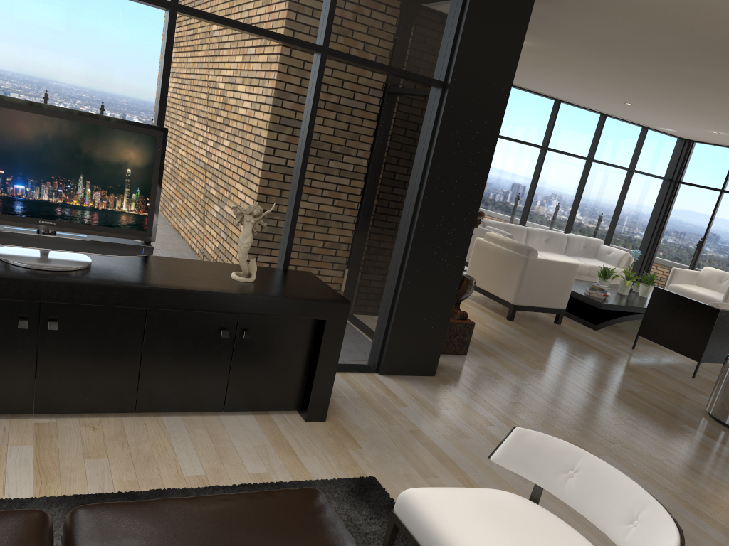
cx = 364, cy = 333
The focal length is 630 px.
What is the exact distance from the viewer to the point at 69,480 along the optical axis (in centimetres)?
264

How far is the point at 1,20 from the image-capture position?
9.79 ft

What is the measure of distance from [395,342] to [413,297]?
353 mm

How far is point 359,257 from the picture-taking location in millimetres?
4293

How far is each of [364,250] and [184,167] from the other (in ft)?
4.29

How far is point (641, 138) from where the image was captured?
10.3 metres

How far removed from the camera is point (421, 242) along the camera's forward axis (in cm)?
434

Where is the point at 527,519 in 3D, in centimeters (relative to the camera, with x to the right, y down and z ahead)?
(59, 67, 225)

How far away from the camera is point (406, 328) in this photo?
4556 millimetres

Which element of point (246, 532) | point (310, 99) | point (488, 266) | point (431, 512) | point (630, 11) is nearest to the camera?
point (246, 532)

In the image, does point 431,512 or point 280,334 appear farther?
point 280,334

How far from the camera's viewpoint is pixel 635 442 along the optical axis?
442cm

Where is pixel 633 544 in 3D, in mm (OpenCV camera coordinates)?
(892, 702, 2081)

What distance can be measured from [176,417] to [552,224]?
825cm

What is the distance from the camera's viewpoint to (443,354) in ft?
17.8

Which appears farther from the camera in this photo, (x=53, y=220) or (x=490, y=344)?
(x=490, y=344)

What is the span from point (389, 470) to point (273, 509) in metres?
1.43

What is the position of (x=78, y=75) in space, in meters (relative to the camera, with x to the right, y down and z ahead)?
(-1.45, -1.32, 3.20)

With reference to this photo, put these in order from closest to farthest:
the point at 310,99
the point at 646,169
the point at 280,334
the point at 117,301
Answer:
the point at 117,301 → the point at 280,334 → the point at 310,99 → the point at 646,169

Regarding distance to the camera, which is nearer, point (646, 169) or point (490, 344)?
point (490, 344)

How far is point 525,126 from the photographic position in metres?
9.28

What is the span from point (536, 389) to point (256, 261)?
98.7 inches

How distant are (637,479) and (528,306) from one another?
11.7ft
